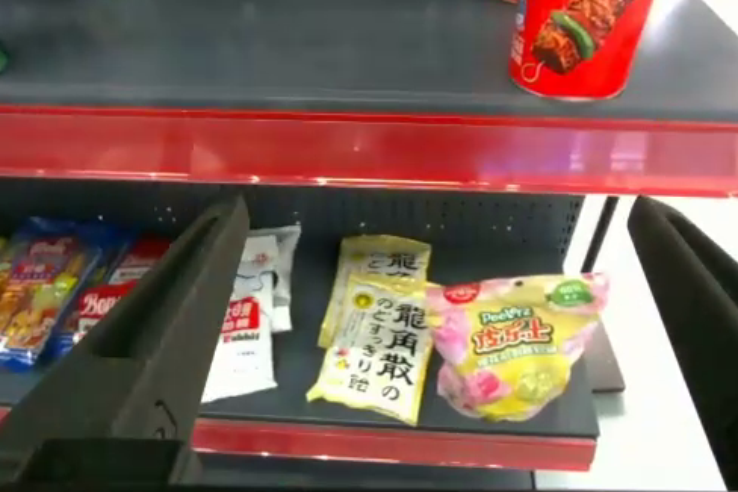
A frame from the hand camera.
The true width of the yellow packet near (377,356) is 0.121 meters.
